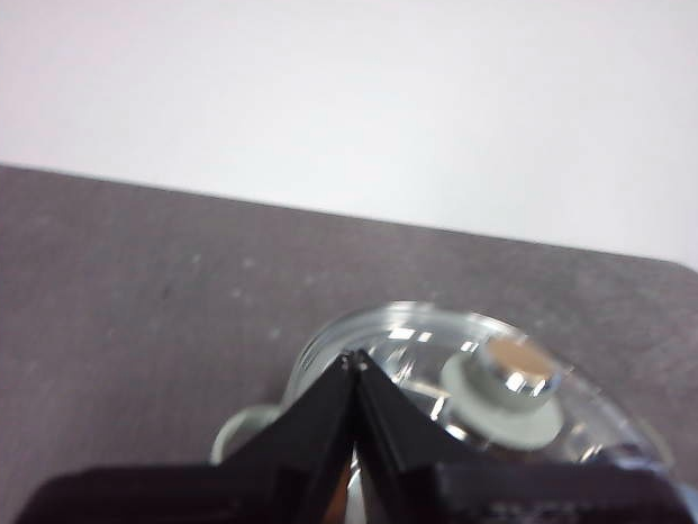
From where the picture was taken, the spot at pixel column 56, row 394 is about 42.3 centimeters away.
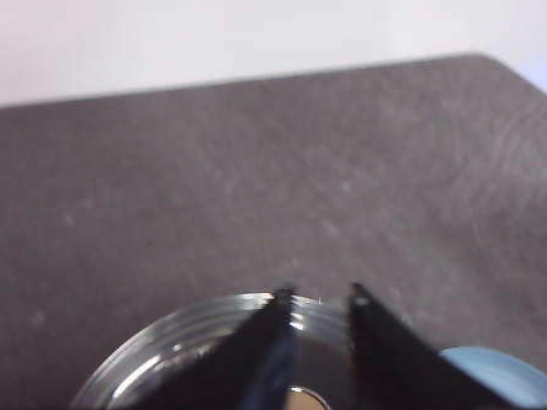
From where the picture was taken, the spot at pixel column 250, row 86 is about 90.1 centimeters away.
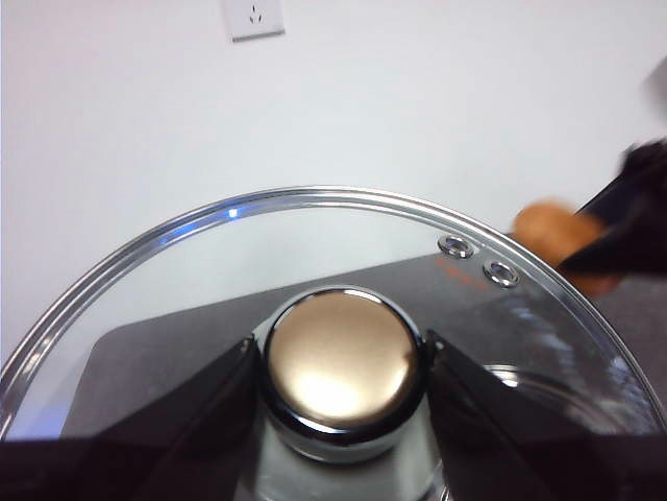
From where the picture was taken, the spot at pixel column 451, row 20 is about 82.7 centimeters away.
